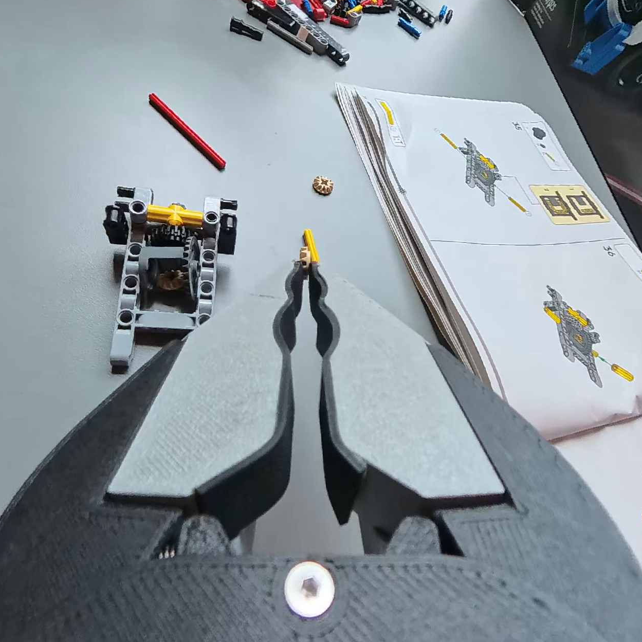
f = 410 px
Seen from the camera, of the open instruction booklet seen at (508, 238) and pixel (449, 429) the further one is the open instruction booklet seen at (508, 238).
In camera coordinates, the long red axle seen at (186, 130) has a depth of 23.1 cm.
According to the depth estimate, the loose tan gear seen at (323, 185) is 24.8 cm from the camera.
